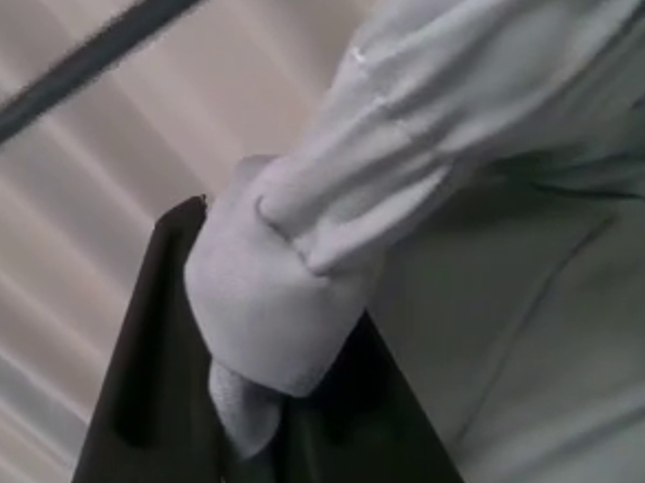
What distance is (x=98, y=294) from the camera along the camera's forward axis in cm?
148.7

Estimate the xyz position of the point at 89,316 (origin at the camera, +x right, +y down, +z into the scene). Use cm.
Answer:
(-51.9, 16.8, 153.2)

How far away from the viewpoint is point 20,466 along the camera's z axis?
1.918 metres

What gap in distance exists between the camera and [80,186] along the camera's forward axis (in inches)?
51.56

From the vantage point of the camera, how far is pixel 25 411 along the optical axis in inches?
69.06

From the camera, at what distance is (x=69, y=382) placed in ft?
5.508

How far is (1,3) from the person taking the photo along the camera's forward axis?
3.546 feet

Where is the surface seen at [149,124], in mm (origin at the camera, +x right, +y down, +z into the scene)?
(-310, -209, 1242)

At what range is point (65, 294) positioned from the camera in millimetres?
1490

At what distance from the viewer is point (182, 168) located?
1.301 meters

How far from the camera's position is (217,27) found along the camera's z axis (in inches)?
44.41

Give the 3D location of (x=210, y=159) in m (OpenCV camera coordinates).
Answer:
(-0.206, -0.148, 1.288)
